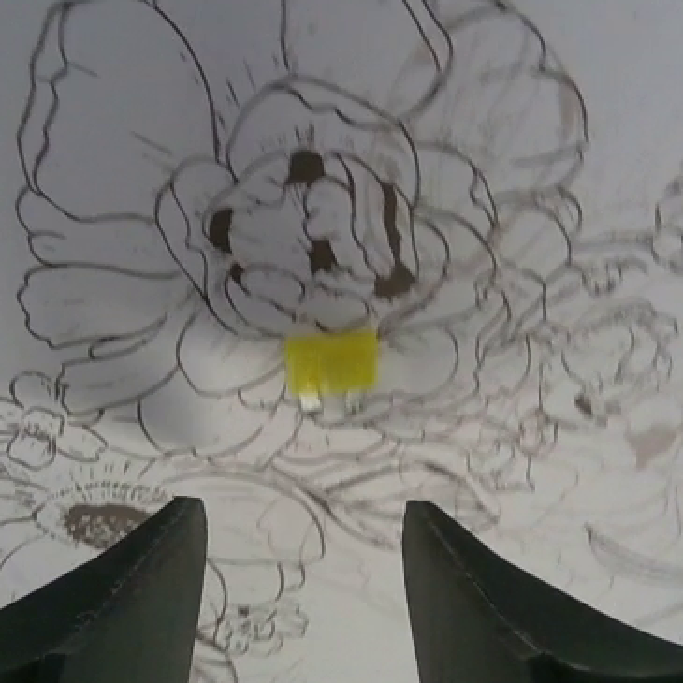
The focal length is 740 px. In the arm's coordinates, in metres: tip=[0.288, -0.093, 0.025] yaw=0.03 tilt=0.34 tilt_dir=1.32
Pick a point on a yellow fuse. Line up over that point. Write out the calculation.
Yellow fuse: at (326, 362)
Where the gripper would land: (271, 457)
Gap right in the picture ≈ 0.012 m
Gap up in the picture ≈ 0.025 m
Picture right, in the arm's axes = (cos(yaw), sin(yaw)) = (cos(0.03), sin(0.03)) = (1.000, 0.030)
Picture up, in the arm's axes = (-sin(yaw), cos(yaw)) = (-0.030, 1.000)
Move = gap right · picture right + gap up · picture up = 0.012 · (1.000, 0.030) + 0.025 · (-0.030, 1.000) = (0.011, 0.025) m
New position = tip + move = (0.288, -0.093) + (0.011, 0.025) = (0.299, -0.068) m
Distance to move = √(0.011² + 0.025²) = 0.027 m
Lined up already (within 0.02 m)? 0.027 ≥ 0.02, so no
